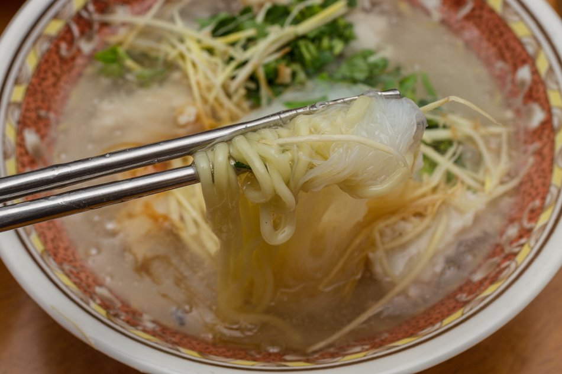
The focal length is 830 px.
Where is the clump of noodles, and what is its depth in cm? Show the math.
Location: (275, 189)
Edge pixels: (218, 313), (401, 98)
Apparent span = sqrt((401 - 218)^2 + (313 - 98)^2) = 282 px
True span: about 8.1 cm
Depth = focal length * true span / apparent span = 830 * 8.1 / 282 = 23.8 cm
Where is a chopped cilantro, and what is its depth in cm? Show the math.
Location: (130, 65)
Edge pixels: (94, 57), (165, 74)
Apparent span = sqrt((165 - 94)^2 + (74 - 57)^2) = 73 px
True span: about 2.9 cm
Depth = focal length * true span / apparent span = 830 * 2.9 / 73 = 33.0 cm
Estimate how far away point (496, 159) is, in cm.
30.0
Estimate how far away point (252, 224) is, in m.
0.250
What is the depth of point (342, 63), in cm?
32.7
